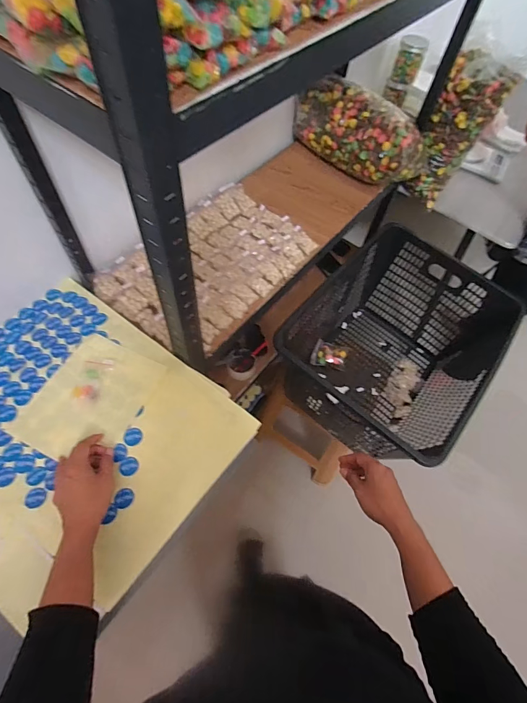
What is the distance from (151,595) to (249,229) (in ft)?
2.333

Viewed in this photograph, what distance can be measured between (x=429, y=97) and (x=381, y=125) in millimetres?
160

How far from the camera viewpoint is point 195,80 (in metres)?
0.319

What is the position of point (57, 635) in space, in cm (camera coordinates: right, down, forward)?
(-22.2, 30.5, 39.5)

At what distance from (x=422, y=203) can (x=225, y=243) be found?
643 mm

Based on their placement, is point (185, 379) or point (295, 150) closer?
point (185, 379)

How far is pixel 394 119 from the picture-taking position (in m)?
0.852

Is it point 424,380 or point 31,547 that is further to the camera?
point 424,380

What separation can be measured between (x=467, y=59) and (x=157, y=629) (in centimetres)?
127.0

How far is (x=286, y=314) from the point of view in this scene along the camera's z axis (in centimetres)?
111.0

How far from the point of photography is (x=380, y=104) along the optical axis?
875 millimetres

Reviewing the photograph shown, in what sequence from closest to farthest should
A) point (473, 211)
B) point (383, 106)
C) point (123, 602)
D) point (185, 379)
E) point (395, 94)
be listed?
point (123, 602) < point (185, 379) < point (383, 106) < point (473, 211) < point (395, 94)

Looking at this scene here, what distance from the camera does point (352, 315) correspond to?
1.194 meters

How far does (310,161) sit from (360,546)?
1210 millimetres

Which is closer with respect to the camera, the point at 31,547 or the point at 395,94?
the point at 31,547

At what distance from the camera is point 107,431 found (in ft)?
1.892

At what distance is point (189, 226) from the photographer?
2.655 feet

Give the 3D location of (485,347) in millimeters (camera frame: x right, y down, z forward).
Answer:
(614, -11, 1015)

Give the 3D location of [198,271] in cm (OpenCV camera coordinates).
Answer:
(-13.8, -17.1, 78.3)

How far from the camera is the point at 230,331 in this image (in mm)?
720

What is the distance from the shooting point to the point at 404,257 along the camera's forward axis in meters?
1.041

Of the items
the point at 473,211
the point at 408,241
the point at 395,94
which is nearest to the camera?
the point at 408,241

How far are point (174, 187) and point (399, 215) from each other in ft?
3.166
